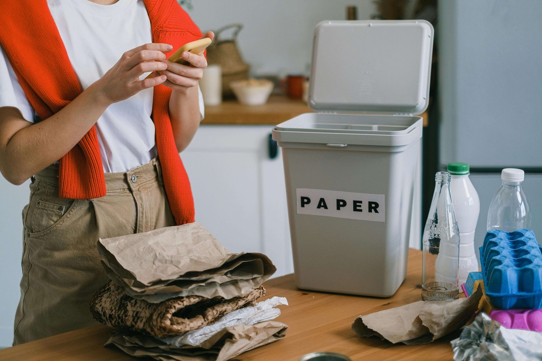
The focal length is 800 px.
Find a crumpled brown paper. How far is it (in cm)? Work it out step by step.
Pixel: (180, 265)
Edge pixels: (101, 256), (273, 271)
Apparent span = √((273 - 101)² + (271 - 256)²) = 173 px
Actual span ≈ 27.9 cm
Distance = focal length · actual span / apparent span = 800 · 27.9 / 173 = 129.0 cm
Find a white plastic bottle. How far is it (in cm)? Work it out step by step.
Pixel: (465, 216)
Edge pixels: (460, 163), (466, 279)
Apparent span = √((466 - 460)² + (279 - 163)²) = 116 px
Actual span ≈ 21.4 cm
Distance = focal length · actual span / apparent span = 800 · 21.4 / 116 = 147.6 cm
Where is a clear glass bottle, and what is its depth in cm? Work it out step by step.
Pixel: (441, 246)
Edge pixels: (439, 300), (442, 171)
Apparent span = √((442 - 439)² + (300 - 171)²) = 129 px
Actual span ≈ 23.1 cm
Distance = focal length · actual span / apparent span = 800 · 23.1 / 129 = 143.3 cm
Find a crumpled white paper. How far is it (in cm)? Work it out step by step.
Pixel: (230, 321)
Edge pixels: (168, 343), (287, 301)
Apparent span = √((287 - 168)² + (343 - 301)²) = 126 px
Actual span ≈ 20.3 cm
Distance = focal length · actual span / apparent span = 800 · 20.3 / 126 = 128.9 cm
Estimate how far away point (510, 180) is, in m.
1.40
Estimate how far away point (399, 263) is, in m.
1.50
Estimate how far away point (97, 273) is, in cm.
156.6
